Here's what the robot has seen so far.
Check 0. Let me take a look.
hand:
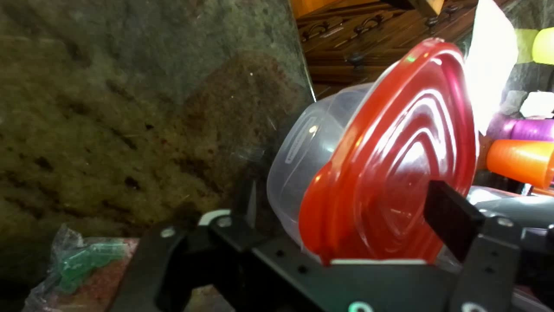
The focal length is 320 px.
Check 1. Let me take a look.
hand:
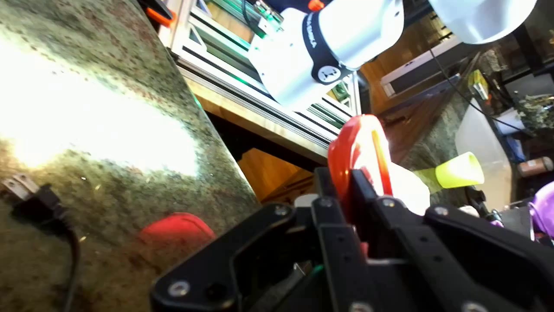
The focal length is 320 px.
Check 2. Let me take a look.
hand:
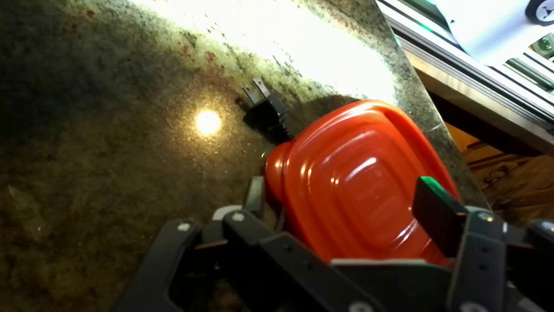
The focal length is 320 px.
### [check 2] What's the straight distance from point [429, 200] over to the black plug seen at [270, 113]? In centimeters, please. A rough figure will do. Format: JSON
{"result_cm": 13}

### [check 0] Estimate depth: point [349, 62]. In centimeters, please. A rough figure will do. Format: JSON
{"result_cm": 53}

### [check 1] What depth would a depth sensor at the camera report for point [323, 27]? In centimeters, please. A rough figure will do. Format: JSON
{"result_cm": 50}

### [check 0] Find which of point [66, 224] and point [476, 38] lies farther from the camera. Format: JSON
{"result": "point [476, 38]"}

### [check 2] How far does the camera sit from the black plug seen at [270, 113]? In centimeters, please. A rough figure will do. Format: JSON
{"result_cm": 23}

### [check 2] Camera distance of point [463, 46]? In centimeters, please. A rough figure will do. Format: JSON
{"result_cm": 50}

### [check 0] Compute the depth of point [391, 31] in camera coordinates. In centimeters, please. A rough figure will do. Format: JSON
{"result_cm": 65}

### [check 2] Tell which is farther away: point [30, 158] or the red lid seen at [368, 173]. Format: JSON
{"result": "red lid seen at [368, 173]"}

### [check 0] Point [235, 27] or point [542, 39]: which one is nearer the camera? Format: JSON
{"result": "point [235, 27]"}

